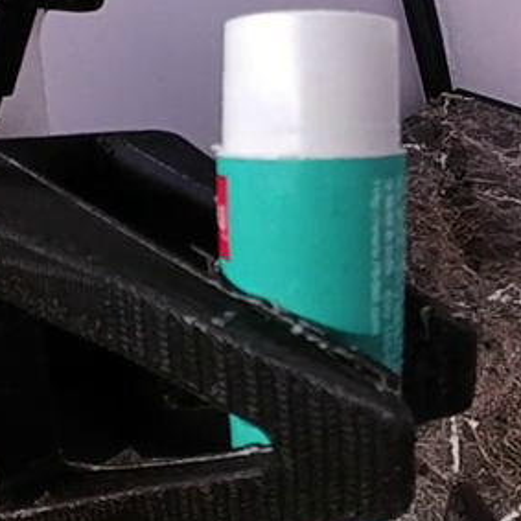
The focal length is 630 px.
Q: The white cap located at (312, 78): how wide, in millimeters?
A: 21 millimeters
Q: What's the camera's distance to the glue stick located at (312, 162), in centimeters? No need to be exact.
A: 7 centimeters
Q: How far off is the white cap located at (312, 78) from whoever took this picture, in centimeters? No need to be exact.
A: 7 centimeters
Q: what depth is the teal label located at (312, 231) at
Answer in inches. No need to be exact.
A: 3 inches
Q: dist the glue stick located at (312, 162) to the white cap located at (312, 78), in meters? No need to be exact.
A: 0.01 meters
